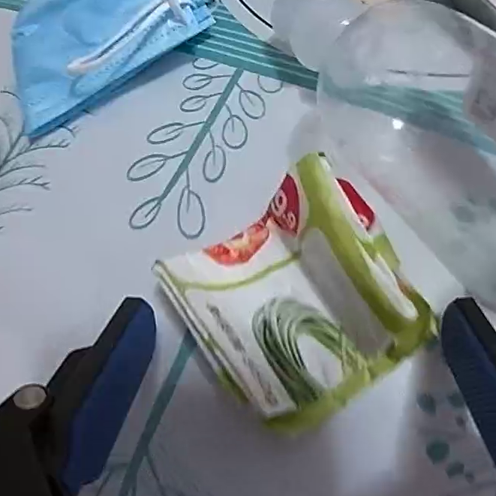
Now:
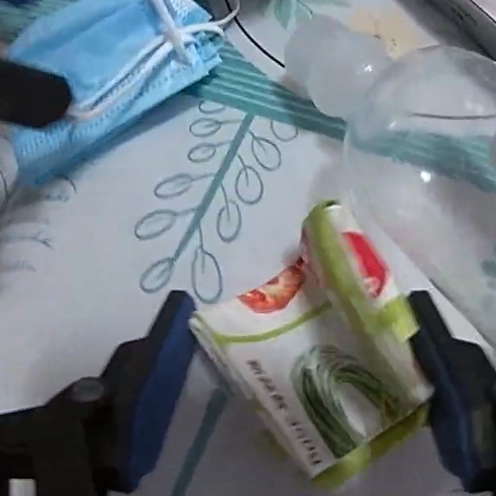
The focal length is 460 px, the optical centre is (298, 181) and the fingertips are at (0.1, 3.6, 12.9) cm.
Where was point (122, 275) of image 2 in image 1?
[113, 213]
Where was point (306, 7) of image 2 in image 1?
out of view
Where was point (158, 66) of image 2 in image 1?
[155, 24]
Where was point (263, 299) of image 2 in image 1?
[227, 253]
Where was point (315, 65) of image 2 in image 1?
[297, 22]
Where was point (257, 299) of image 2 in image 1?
[221, 253]
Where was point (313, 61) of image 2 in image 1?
[295, 18]
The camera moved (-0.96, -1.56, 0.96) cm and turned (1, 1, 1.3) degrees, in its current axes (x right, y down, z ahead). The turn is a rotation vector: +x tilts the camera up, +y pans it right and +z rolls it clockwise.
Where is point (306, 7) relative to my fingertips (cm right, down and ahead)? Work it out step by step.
Match in image 1: out of view, so can't triangulate
Depth by eye ≈ 18.9 cm
Right of the camera ≈ 0.4 cm
Down from the camera ≈ -7.5 cm
From the fingertips = (right, down, depth) − fingertips = (0.4, -7.5, 18.9) − (0.1, 3.6, 12.9) = (0.3, -11.1, 6.0) cm
Between the fingers? no
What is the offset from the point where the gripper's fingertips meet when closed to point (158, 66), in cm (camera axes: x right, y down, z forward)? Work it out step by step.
Match in image 1: (155, 24)
Lens distortion: too large to triangulate
Depth by eye ≈ 16.2 cm
Right of the camera ≈ -5.2 cm
Down from the camera ≈ -4.3 cm
From the fingertips = (right, down, depth) − fingertips = (-5.2, -4.3, 16.2) − (0.1, 3.6, 12.9) = (-5.3, -7.9, 3.3) cm
Between the fingers? no
